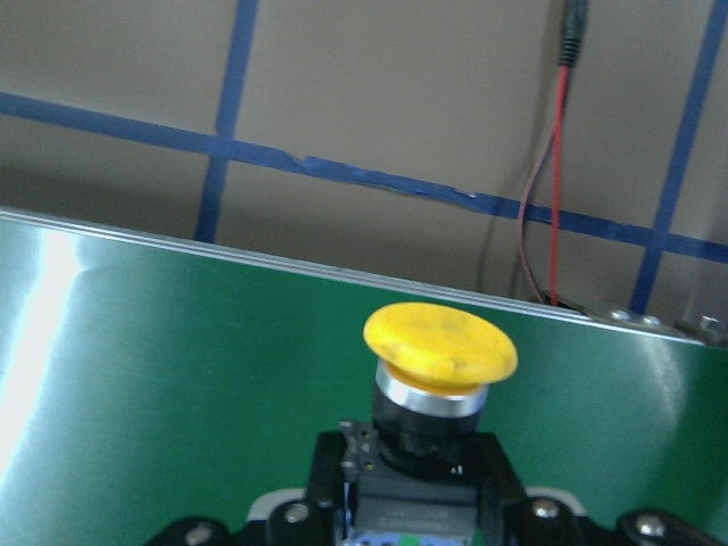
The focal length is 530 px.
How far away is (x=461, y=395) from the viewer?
0.138 m

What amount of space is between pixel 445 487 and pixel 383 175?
0.563 feet

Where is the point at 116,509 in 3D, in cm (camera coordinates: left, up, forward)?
(10.1, -9.5, 21.2)

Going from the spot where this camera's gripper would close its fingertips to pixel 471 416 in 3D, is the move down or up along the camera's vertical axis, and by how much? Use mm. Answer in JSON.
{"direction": "up", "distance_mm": 19}

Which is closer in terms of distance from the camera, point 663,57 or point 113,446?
point 113,446

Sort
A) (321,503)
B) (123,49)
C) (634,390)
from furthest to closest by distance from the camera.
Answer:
(123,49) > (634,390) > (321,503)

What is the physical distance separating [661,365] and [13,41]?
328 millimetres

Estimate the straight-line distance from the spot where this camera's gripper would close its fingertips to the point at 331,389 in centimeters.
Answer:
6.0

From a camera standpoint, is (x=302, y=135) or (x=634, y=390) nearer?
(x=634, y=390)

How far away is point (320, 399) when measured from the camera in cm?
21.4

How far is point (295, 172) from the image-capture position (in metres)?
0.268

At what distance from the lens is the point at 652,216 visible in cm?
28.5

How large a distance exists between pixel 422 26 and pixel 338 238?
113 millimetres

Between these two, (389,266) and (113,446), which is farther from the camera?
(389,266)

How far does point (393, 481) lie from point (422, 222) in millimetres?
164

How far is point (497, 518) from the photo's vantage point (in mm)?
123

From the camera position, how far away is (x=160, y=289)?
0.203 meters

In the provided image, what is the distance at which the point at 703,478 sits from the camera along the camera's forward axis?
232 millimetres

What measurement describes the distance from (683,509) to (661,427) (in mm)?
41

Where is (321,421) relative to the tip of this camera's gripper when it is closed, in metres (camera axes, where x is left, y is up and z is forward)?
(0.030, -0.003, 0.055)

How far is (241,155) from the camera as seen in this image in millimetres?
264

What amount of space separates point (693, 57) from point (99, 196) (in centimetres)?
31.1

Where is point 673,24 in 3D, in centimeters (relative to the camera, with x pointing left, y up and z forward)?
(-15.8, 12.8, 26.9)

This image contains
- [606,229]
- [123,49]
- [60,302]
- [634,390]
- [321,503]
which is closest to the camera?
[321,503]

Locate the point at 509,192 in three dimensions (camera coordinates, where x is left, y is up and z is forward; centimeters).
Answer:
(-7.5, 4.2, 27.7)

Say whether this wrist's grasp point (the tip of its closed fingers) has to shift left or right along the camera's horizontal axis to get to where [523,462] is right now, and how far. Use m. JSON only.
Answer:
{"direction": "right", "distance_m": 0.055}

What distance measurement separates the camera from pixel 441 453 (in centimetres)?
14.1
